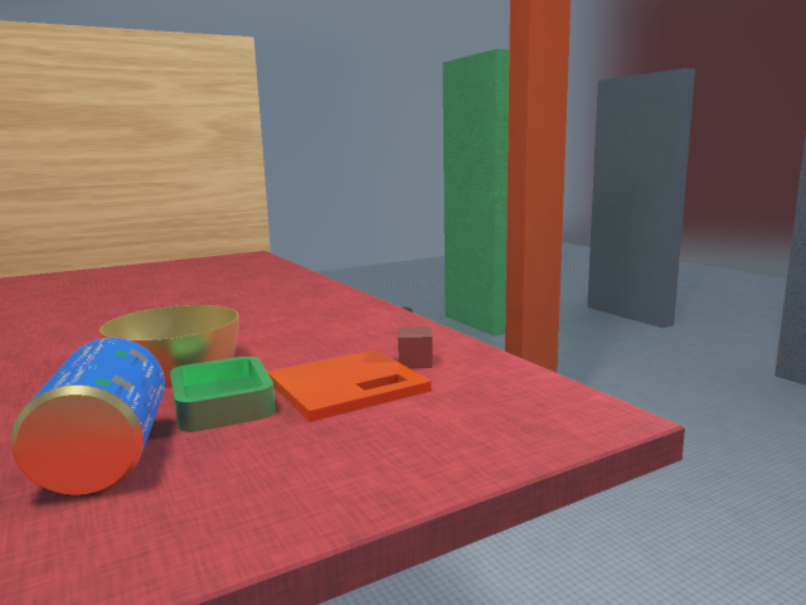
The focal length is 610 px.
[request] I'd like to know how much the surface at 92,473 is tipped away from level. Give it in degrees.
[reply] 90°
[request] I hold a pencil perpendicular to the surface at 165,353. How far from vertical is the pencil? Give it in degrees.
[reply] 82°
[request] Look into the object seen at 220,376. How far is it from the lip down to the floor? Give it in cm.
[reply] 1.7 cm
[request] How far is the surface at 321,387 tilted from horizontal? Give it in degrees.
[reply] 0°
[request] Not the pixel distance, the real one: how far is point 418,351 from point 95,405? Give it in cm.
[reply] 30.0 cm
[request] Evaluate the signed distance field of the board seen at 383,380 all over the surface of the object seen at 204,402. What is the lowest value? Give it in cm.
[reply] 0.7 cm
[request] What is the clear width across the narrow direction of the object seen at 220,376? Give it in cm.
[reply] 6.0 cm
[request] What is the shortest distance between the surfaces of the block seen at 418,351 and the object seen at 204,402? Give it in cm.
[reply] 13.0 cm
